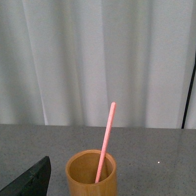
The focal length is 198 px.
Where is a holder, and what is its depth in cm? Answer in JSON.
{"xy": [92, 194], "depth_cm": 28.8}
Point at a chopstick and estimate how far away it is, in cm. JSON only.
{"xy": [104, 142], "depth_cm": 33.0}
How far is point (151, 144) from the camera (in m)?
0.569
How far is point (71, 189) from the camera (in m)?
0.300
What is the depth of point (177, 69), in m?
0.539
